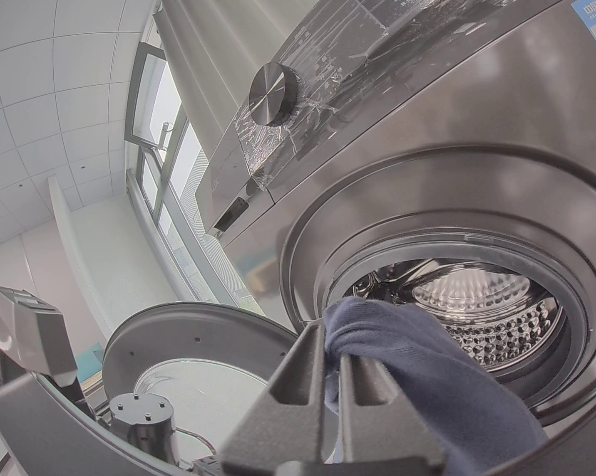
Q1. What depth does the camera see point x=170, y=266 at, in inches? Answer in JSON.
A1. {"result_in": 128.9}

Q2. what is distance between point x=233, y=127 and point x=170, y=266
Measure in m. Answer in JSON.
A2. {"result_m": 3.670}

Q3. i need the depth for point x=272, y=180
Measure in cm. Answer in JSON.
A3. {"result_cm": 22.8}

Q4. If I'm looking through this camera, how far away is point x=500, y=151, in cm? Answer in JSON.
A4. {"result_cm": 9.5}

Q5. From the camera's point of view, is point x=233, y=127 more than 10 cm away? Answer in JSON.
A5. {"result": true}

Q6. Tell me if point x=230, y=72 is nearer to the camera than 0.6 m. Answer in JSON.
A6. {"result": false}

